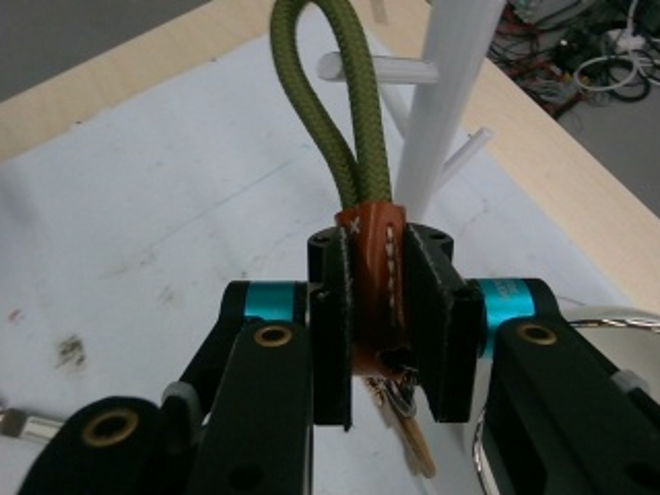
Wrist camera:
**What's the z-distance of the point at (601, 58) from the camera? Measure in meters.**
1.175 meters.

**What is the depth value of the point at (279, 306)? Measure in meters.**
0.082 meters.

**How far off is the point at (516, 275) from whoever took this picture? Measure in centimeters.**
32.0 centimeters.

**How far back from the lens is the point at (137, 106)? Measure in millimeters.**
382 millimeters.

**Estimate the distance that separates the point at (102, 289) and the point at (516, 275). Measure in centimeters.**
29.7 centimeters.

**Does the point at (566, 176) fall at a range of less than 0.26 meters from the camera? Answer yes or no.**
No.

